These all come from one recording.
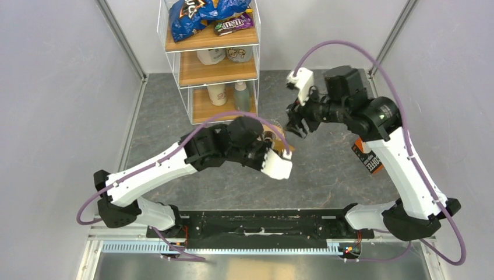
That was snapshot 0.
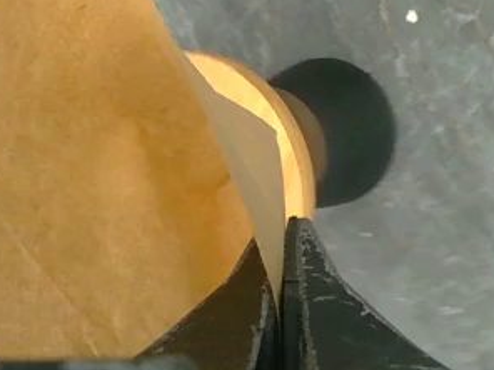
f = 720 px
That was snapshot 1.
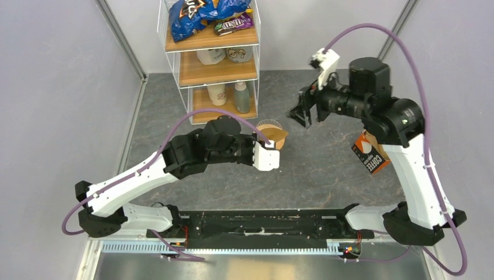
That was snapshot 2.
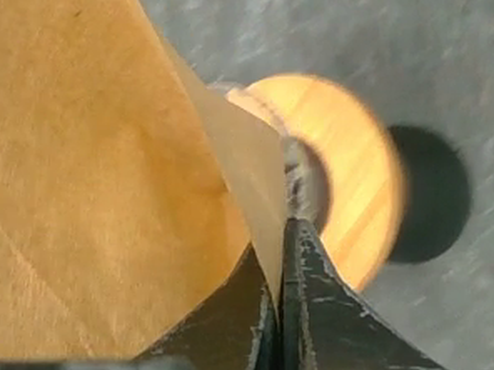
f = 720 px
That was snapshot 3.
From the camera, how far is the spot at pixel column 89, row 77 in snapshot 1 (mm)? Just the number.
131

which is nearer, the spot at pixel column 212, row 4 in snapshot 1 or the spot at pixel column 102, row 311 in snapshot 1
spot at pixel column 102, row 311 in snapshot 1

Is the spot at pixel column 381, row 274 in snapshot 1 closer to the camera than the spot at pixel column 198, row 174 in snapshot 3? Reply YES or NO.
NO

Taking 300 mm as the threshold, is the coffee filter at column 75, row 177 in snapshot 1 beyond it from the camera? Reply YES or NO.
NO

